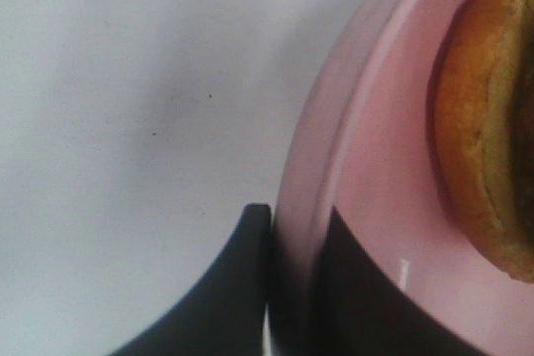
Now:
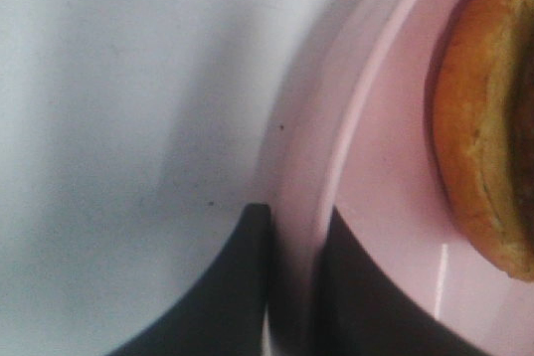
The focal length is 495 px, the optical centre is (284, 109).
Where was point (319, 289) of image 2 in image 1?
on the gripper
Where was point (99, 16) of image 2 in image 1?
[96, 1]
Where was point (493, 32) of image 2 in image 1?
moved
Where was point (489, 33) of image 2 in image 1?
moved
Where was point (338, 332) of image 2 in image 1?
on the gripper
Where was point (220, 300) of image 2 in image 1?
on the gripper
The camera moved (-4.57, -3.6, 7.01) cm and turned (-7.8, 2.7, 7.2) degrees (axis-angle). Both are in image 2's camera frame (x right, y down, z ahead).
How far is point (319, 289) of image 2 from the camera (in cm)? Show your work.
In image 1: it moves with the camera, so can't triangulate
Depth by eye ~ 9.0 cm
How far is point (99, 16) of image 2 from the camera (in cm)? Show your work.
In image 1: (96, 1)
Lens distortion: small
Without the rotation = (96, 1) rotated by (7.8, -2.7, -7.2) degrees = (44, -47)
Disparity in y = -47 - 16 = -63 px
Pixels from centre = -47 - 109 = -156 px
Depth = (focal length * move down - pixels from centre * move ahead) / disparity = (495 * (-3.6) - (-156) * 7.01) / (-63) = (-1782 - (-1093.56)) / (-63) = -688.44 / (-63) = 10.9 cm
